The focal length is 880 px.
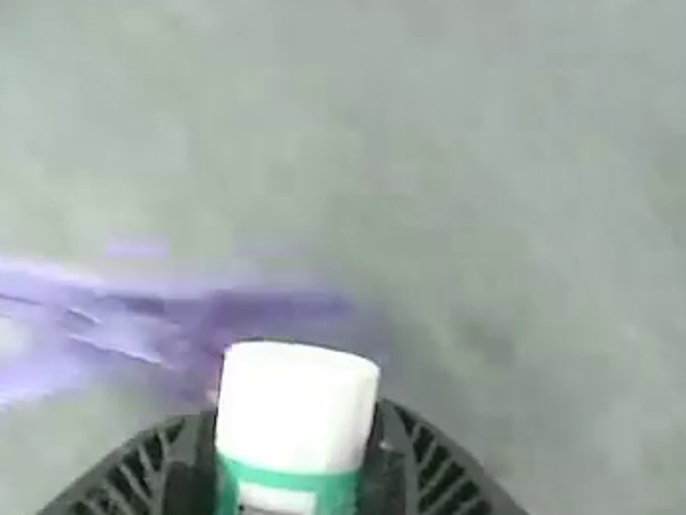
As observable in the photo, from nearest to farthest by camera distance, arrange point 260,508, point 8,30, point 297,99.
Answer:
point 260,508 < point 297,99 < point 8,30

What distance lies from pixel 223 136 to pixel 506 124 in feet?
0.479

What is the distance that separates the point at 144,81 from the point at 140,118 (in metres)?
0.030

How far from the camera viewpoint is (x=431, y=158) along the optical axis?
41.8cm

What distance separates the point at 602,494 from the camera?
0.309 m

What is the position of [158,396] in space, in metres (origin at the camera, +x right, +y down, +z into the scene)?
(-0.080, 0.060, 0.382)

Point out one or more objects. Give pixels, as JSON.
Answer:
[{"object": "pouch", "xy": [73, 333]}]

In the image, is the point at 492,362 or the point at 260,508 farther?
the point at 492,362

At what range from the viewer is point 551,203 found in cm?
38.5

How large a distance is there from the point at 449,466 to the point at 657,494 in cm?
22.0

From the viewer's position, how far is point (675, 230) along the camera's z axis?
1.187 ft

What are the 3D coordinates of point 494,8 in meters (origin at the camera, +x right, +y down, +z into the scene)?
(0.078, -0.128, 0.462)

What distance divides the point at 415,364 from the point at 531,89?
0.153m

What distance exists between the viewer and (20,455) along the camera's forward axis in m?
0.383

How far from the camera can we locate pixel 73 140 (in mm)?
492

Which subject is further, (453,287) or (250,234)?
(250,234)

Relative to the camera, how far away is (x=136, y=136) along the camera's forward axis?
48.0 cm

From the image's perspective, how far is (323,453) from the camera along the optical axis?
0.113 metres
